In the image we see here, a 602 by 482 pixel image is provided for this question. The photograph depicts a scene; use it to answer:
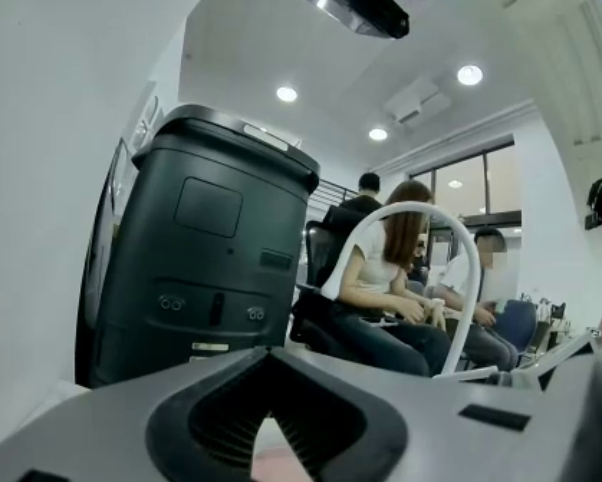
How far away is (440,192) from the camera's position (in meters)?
4.705

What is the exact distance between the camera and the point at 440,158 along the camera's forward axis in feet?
14.394

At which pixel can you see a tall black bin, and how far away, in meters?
(207,253), 0.480 meters

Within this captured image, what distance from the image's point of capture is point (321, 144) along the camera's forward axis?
5.538 metres

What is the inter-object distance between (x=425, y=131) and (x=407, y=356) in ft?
17.704

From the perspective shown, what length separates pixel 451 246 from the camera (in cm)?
423.9

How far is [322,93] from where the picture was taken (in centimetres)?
431.9

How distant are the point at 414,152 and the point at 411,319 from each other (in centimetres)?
500.2

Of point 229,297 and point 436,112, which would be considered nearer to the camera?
point 229,297

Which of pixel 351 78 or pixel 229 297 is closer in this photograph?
pixel 229 297

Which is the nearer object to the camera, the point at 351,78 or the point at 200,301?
the point at 200,301

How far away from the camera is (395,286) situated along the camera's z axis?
1.061 metres

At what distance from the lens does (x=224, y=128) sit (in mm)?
455

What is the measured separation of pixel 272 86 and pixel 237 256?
511.9 centimetres

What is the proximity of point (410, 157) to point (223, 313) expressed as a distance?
18.397 feet

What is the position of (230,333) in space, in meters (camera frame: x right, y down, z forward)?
(-0.179, 0.245, 0.520)

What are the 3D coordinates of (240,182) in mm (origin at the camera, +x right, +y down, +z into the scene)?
(-149, -148, 522)

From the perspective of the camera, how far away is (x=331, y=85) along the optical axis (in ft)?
13.440
